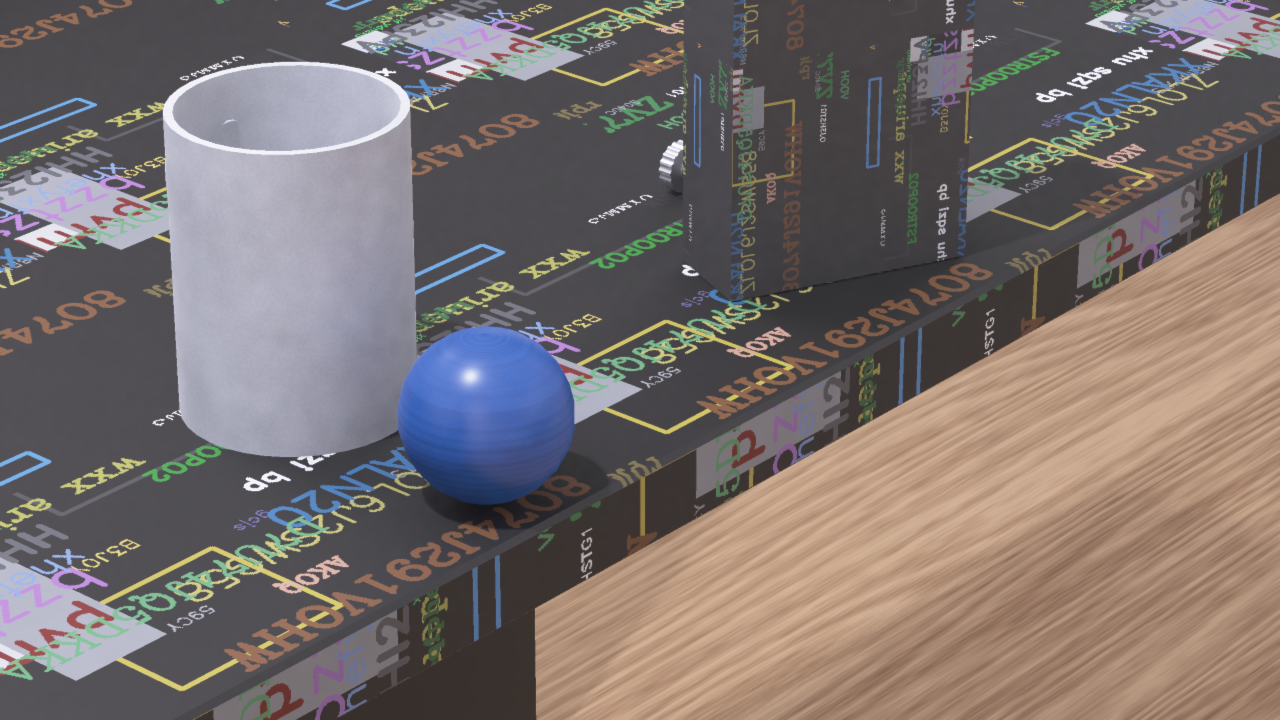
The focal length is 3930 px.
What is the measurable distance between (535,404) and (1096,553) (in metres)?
1.58

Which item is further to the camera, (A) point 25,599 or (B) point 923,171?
(B) point 923,171

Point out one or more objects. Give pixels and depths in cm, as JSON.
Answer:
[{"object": "ball", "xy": [486, 415], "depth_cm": 122.6}]

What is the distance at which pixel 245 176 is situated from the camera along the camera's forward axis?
1.25 m

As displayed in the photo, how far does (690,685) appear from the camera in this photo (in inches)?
102.56

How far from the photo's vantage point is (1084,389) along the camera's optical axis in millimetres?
3006

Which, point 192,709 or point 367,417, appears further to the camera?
point 367,417

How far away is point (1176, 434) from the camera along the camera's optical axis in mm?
2937

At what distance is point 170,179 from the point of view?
1.28 meters

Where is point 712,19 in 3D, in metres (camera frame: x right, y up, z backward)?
(0.025, 0.119, -1.367)

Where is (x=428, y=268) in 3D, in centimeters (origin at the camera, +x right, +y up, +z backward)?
(-7.7, 3.3, -142.6)

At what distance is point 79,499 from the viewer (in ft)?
4.15

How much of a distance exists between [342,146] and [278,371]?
8.0 centimetres

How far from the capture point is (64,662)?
46.07 inches

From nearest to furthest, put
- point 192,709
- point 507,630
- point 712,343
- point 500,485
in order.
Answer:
point 192,709 → point 500,485 → point 712,343 → point 507,630

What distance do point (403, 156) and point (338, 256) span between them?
4.0 cm

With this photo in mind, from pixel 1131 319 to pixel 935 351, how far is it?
1.75 metres

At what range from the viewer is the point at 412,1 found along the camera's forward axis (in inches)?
65.88
